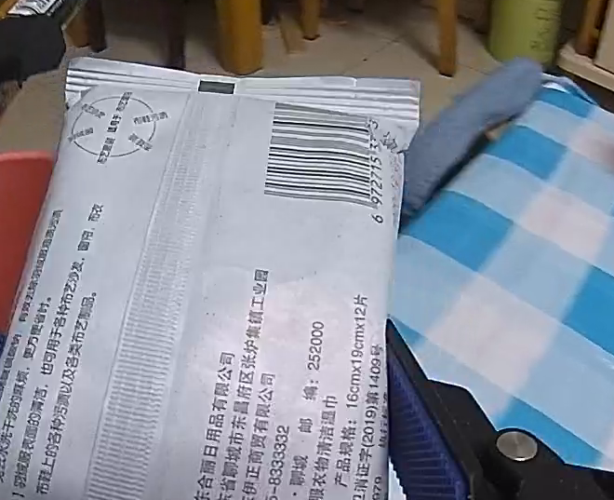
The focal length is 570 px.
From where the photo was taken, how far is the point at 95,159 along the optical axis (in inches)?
4.92

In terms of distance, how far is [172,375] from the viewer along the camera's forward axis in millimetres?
103

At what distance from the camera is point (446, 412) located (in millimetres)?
92

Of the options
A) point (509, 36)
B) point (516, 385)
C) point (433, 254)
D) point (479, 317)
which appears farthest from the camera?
point (509, 36)

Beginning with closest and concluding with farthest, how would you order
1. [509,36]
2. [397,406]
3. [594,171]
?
[397,406]
[594,171]
[509,36]

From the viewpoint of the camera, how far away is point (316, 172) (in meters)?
0.129

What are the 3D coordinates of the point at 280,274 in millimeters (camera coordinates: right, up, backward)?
(-5, -5, -116)

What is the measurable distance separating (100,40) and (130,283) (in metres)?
1.606

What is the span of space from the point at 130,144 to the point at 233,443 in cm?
7.3

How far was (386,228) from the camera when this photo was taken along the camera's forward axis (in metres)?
0.126

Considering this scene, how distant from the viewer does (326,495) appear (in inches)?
3.84

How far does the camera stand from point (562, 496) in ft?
0.226

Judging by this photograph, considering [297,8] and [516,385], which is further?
[297,8]

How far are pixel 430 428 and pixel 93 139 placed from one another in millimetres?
98

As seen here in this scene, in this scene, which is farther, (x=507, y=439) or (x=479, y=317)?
(x=479, y=317)

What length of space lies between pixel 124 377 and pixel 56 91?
1459 mm

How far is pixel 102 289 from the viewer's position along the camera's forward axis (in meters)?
0.110

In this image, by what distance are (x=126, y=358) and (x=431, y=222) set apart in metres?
0.270

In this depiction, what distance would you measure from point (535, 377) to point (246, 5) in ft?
4.017

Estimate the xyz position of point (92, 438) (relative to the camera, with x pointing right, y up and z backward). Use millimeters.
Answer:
(-38, -35, -96)

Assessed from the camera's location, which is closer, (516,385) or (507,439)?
(507,439)

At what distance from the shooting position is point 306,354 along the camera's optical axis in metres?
0.108

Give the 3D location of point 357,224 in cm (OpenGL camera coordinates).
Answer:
(1.1, 0.5, -12.4)
